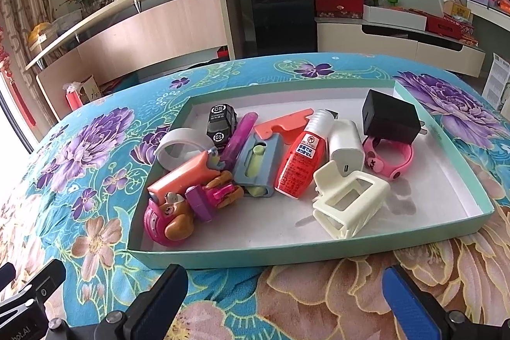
Input: Quick check: width of the red glue bottle? Measure in meters. A rough figure will do.
Output: 0.03
Input: How far does the camera sit from the pink watch? Measure in meters. A rough figure will do.
Output: 0.20
